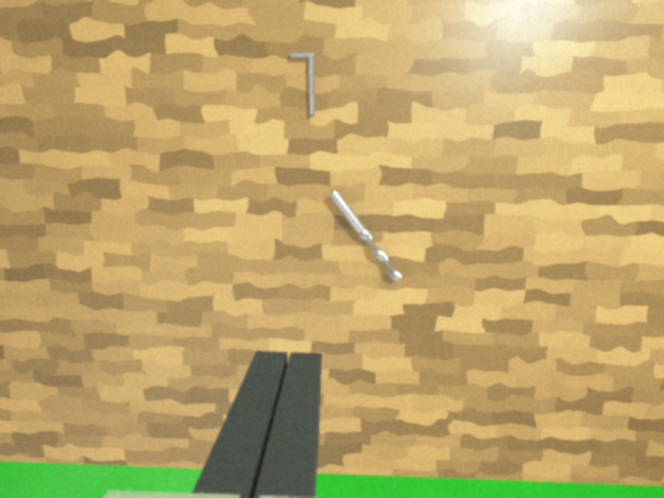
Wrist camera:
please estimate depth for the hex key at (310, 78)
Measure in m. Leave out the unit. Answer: 0.31
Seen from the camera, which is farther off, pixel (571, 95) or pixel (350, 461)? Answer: pixel (350, 461)
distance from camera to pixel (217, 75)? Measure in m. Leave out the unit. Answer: 0.31
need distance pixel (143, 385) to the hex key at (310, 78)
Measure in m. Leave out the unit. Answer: 0.32
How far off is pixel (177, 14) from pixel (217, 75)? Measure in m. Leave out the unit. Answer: 0.06
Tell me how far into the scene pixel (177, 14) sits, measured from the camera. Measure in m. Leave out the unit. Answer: 0.31
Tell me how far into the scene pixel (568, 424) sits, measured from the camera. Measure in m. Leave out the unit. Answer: 0.35
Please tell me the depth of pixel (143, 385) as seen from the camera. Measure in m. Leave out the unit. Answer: 0.36
